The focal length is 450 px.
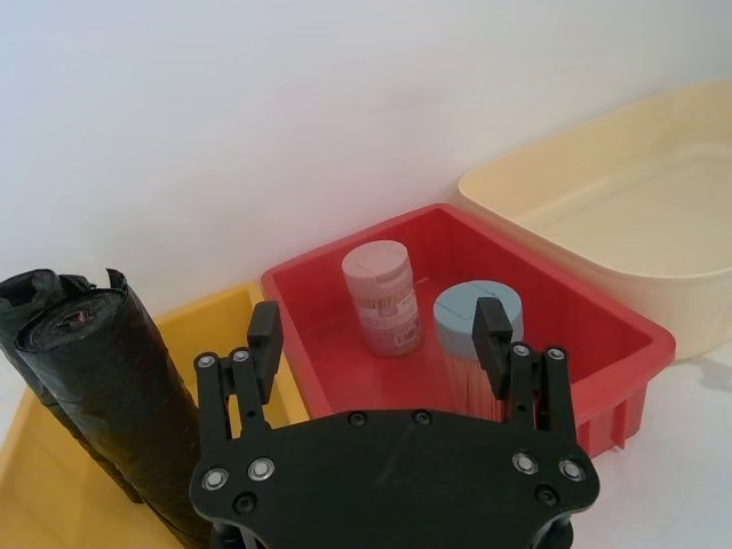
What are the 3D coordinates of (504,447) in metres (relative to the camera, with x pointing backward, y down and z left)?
(-0.108, 0.042, -0.034)

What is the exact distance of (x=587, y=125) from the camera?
1.663 feet

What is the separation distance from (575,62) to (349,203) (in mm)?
299

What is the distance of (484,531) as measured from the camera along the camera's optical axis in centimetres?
9.1

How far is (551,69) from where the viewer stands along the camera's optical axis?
18.46 inches

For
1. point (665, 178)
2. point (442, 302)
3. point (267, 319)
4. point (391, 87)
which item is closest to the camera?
point (267, 319)

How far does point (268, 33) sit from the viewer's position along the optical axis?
1.092 ft

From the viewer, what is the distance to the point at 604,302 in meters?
0.261

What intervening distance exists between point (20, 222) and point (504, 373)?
321mm

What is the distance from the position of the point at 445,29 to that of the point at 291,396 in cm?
34.2

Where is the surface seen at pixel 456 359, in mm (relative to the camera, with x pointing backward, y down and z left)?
(-264, 49, -54)

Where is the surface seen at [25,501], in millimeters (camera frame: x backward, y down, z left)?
(-269, 136, 205)

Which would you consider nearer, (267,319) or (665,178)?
(267,319)

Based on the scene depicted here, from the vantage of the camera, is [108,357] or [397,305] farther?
[397,305]

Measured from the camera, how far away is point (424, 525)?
0.303 feet

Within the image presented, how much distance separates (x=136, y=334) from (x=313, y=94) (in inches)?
9.99

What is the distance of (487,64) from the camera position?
0.432m

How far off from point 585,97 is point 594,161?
7.3cm

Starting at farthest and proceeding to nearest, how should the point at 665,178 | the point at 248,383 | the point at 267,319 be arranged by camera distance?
the point at 665,178 → the point at 267,319 → the point at 248,383

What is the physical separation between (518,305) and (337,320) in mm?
199

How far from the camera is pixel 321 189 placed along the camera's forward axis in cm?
39.6

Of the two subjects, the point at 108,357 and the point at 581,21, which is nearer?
the point at 108,357

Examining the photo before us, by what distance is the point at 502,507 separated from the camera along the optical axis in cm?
9.5
